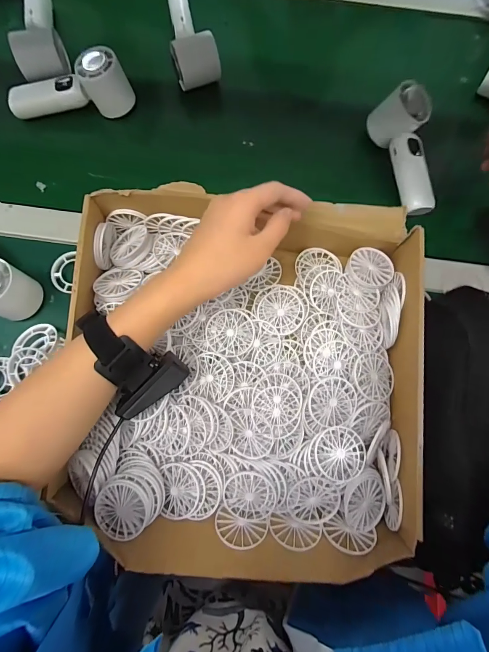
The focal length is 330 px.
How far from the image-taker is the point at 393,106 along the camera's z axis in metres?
0.403

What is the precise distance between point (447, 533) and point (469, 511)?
32mm

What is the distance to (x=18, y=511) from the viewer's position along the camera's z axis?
8.20 inches

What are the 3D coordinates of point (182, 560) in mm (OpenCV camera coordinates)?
(-55, 208, 290)

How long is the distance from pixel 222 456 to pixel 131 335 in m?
0.156

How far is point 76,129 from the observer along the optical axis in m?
0.471

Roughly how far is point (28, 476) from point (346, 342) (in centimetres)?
30.6

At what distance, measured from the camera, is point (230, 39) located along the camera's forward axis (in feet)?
2.174

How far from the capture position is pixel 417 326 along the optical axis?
31.3cm

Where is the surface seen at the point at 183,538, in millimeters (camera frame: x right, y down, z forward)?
(-57, 198, 306)

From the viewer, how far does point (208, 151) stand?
0.592 m

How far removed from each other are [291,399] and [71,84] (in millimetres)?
479

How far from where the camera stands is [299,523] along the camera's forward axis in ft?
1.038

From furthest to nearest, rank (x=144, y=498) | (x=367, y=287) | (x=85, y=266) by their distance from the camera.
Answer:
(x=367, y=287) → (x=85, y=266) → (x=144, y=498)

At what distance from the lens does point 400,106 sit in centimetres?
39.8

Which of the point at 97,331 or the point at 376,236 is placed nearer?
the point at 97,331

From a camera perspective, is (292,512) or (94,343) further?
(292,512)

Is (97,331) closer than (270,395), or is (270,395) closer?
(97,331)

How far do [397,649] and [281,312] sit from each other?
268 millimetres

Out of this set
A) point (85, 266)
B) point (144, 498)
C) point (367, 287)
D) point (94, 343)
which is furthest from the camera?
point (367, 287)

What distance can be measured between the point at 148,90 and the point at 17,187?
0.892 feet

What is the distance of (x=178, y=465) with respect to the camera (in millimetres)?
323

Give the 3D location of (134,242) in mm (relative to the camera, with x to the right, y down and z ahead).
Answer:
(-121, -91, 360)
